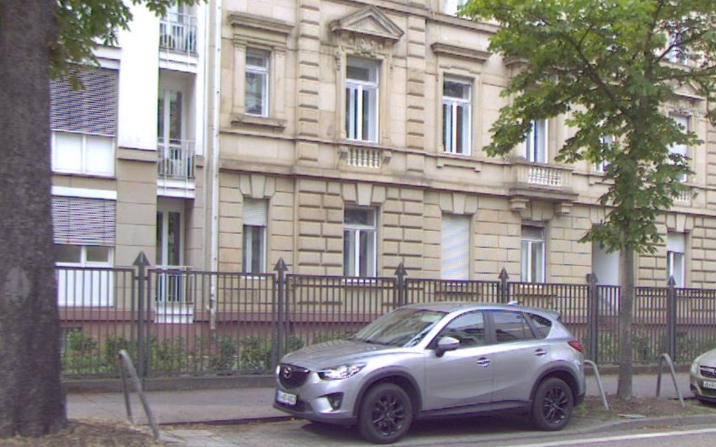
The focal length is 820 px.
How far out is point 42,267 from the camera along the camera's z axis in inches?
330

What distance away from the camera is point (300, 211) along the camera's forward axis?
70.1 ft

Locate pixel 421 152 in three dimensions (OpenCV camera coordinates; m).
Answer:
(1.79, -1.93, 23.77)

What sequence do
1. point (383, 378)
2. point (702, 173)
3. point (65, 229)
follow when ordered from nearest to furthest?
point (383, 378), point (65, 229), point (702, 173)

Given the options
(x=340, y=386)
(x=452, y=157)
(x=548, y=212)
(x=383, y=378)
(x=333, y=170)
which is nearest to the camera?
(x=340, y=386)

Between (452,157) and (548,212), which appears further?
(548,212)

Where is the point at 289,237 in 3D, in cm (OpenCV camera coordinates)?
(-181, 35, 2133)

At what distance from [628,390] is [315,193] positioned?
10287mm

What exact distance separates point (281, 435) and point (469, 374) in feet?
8.22

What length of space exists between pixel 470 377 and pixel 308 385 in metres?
2.12

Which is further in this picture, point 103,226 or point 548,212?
point 548,212

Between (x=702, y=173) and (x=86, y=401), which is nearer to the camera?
(x=86, y=401)

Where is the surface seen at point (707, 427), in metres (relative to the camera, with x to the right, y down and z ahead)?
(4.77, 2.69, 11.33)

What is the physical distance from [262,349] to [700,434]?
7.43 m

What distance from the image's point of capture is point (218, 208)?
20432mm

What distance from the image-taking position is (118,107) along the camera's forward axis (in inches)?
758

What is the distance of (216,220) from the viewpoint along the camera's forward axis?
20.4 meters

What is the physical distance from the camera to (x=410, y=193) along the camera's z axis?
76.1 ft

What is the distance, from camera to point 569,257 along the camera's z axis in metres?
26.4

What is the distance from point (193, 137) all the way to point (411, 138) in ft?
20.8

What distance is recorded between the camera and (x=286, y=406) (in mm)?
9825

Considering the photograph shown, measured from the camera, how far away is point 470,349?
10473 mm

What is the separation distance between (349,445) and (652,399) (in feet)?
18.5
